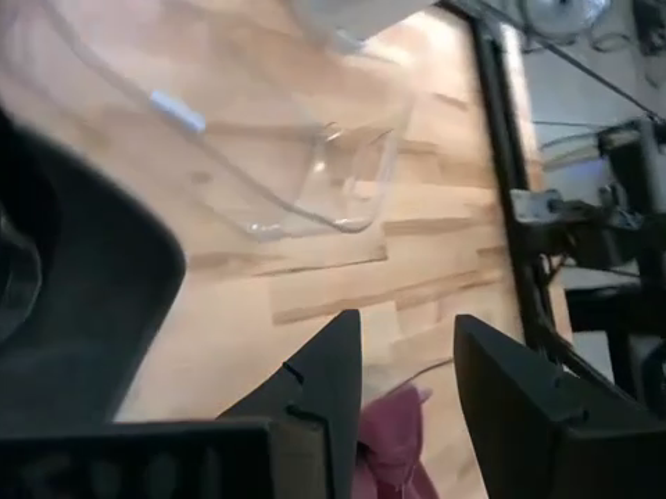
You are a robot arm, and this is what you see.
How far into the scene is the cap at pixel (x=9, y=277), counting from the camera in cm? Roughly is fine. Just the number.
26
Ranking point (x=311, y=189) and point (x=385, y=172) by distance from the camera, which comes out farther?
point (x=385, y=172)
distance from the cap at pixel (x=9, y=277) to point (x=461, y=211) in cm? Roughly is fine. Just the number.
50
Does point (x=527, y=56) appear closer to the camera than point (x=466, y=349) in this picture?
nope
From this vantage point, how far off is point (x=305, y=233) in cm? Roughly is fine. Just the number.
42
